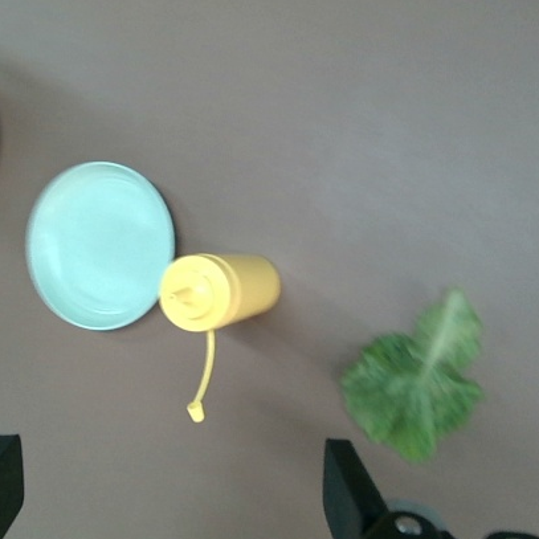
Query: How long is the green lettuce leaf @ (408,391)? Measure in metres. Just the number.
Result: 0.154
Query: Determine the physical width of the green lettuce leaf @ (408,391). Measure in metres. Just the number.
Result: 0.106
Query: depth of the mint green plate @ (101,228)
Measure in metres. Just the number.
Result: 0.623
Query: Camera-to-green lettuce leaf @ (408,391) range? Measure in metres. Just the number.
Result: 0.491
